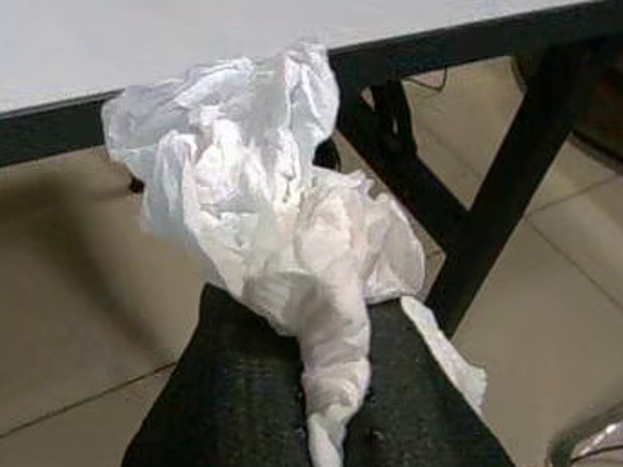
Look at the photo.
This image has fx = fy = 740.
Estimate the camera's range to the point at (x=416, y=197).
556 mm
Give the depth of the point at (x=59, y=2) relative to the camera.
199 mm
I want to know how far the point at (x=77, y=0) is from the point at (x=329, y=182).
145 mm
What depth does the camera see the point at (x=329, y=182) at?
88 mm
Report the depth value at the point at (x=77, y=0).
202 mm
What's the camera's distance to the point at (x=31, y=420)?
837 mm
